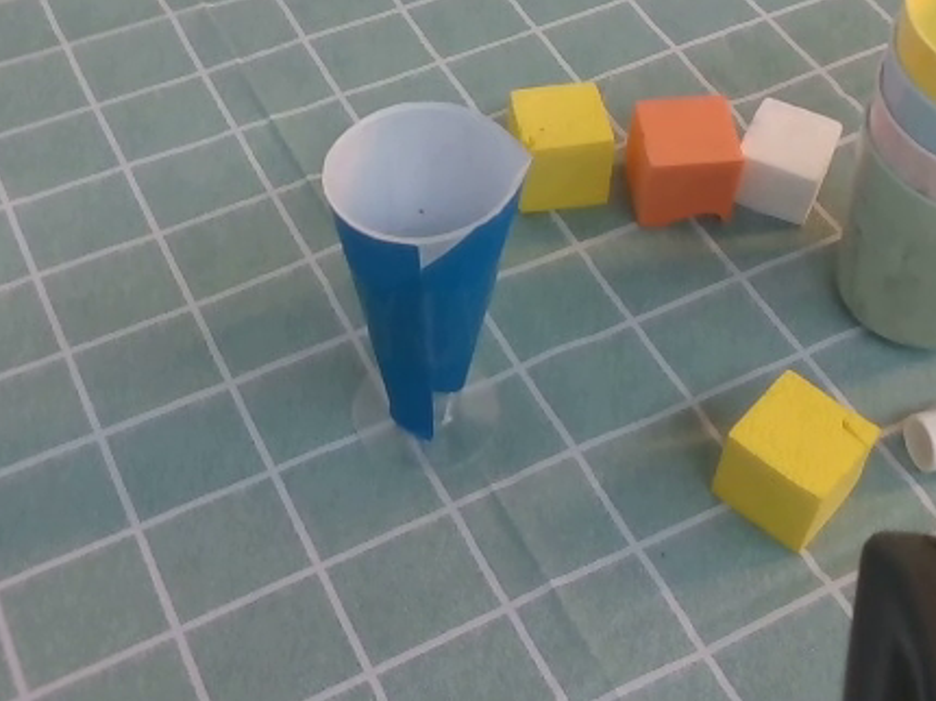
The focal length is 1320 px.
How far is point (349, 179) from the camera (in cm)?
37.3
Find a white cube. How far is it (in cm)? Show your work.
Position in the image: (789, 142)
Edges: (763, 211), (802, 110)
Apparent span = √((802 - 763)² + (211 - 110)²) = 108 px
Real span ≈ 4.2 cm
Depth = focal length × real span / apparent span = 1320 × 4.2 / 108 = 51.3 cm
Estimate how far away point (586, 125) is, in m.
0.501
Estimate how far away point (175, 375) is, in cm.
47.0
